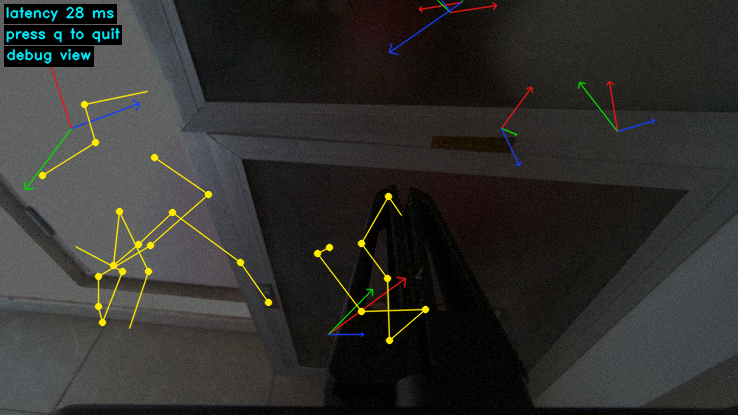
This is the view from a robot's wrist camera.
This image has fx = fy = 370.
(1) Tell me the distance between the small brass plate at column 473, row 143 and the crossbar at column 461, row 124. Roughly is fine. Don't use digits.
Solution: twenty-nine millimetres
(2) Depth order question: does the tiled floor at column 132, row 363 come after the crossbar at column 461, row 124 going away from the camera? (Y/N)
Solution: Y
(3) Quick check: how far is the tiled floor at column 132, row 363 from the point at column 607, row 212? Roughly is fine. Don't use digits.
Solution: one thousand three hundred ten millimetres
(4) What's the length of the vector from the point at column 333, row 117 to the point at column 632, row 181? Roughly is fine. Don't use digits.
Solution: three hundred forty-eight millimetres
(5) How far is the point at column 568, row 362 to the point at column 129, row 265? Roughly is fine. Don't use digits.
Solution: one thousand one hundred forty-seven millimetres
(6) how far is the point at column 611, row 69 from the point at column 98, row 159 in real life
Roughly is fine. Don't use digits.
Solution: nine hundred millimetres
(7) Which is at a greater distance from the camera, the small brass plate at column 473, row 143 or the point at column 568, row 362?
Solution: the point at column 568, row 362
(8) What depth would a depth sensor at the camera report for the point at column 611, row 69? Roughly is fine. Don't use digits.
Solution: three hundred forty-five millimetres
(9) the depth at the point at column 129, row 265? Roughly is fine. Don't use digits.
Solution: one thousand sixty-five millimetres
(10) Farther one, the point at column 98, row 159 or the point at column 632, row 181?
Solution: the point at column 98, row 159
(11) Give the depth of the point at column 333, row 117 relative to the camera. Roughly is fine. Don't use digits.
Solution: four hundred four millimetres
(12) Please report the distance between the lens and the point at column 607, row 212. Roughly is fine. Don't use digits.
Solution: four hundred seventy-two millimetres
